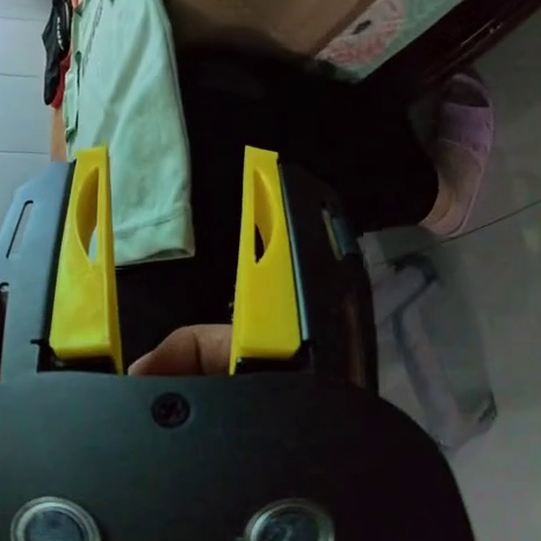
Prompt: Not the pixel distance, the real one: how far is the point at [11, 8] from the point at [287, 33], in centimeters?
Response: 259.7 centimetres

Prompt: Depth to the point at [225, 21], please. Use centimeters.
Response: Around 24.4 centimetres.

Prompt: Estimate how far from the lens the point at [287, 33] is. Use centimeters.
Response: The camera is 27.2 centimetres from the point at [287, 33].

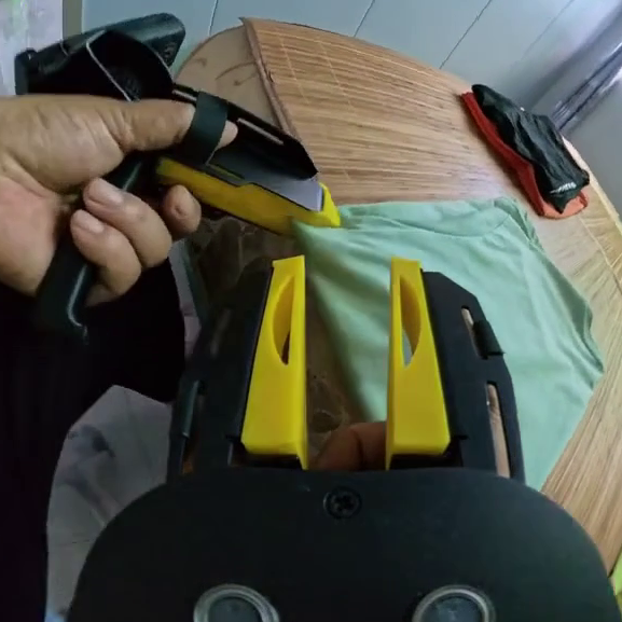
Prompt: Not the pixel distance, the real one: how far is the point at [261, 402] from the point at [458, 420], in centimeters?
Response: 4.8 centimetres

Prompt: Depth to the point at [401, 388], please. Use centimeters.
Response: Around 7.2 centimetres.

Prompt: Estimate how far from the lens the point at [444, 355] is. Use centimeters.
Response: The camera is 7.7 centimetres from the point at [444, 355].

